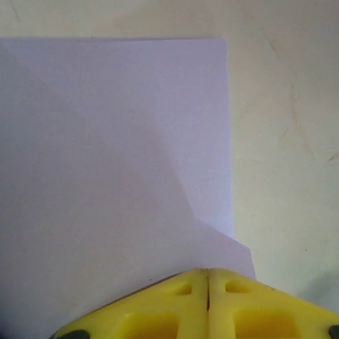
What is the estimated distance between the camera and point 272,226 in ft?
0.41

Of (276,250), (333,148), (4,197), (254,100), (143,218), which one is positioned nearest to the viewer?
(4,197)

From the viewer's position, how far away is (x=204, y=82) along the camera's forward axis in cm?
9.1

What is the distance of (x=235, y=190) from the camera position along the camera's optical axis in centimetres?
10.7

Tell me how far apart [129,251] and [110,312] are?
0.01 meters

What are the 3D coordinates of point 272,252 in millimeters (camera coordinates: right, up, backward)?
(35, -28, -127)

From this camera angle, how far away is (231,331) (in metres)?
0.06

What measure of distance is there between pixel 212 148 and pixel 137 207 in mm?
26

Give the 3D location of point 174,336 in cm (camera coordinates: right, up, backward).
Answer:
(0.1, -3.1, -7.3)

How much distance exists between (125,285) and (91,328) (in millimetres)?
17

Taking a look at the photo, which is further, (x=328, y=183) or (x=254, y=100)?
(x=328, y=183)

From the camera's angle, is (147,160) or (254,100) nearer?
(147,160)

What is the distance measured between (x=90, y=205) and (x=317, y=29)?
10.1cm

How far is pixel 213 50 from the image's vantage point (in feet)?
0.30

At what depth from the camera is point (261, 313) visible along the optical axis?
0.07 m

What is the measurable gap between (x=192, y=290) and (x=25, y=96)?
1.93 inches

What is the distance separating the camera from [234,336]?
6.3cm

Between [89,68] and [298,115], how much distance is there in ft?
0.27

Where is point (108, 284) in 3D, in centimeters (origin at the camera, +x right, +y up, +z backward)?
(-1.2, -2.3, -8.0)

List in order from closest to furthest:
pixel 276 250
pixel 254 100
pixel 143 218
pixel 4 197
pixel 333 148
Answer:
pixel 4 197 → pixel 143 218 → pixel 254 100 → pixel 276 250 → pixel 333 148

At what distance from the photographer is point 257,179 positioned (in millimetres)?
114

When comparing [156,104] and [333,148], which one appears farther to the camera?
[333,148]

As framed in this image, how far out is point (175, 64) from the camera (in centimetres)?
8.3
